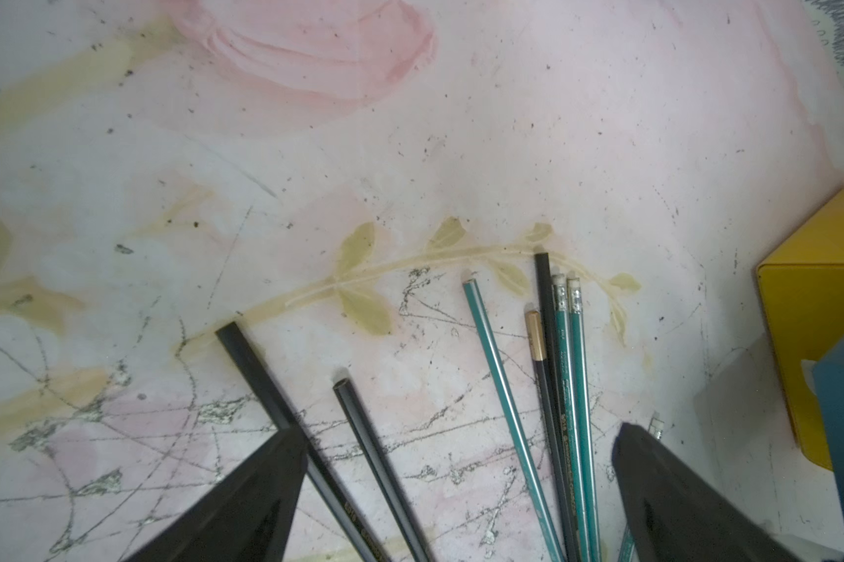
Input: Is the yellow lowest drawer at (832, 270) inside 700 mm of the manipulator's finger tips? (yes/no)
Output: yes
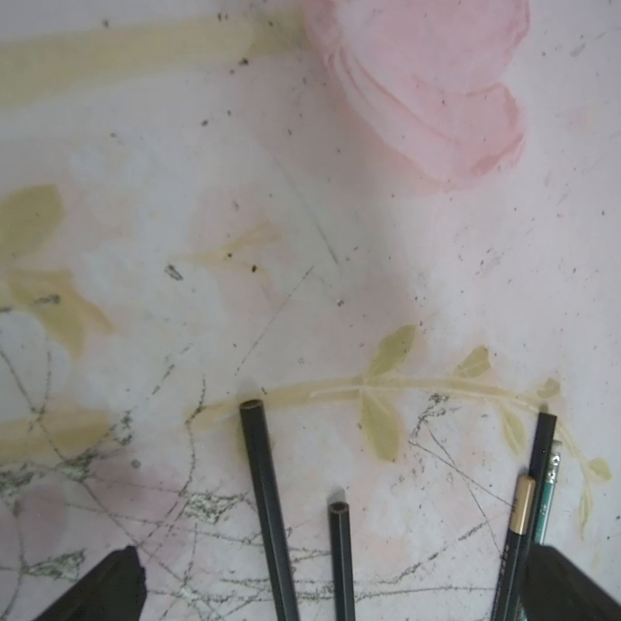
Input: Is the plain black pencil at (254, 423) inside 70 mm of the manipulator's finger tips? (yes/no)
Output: yes
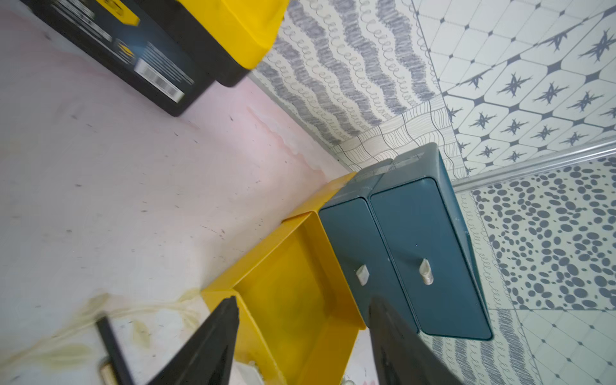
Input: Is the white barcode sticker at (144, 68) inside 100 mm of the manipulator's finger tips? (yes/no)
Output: no
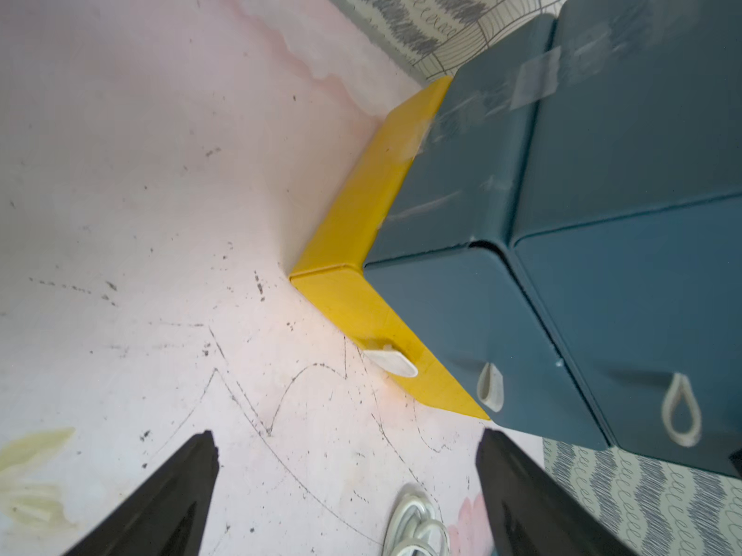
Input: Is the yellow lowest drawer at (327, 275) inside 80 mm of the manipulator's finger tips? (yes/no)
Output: no
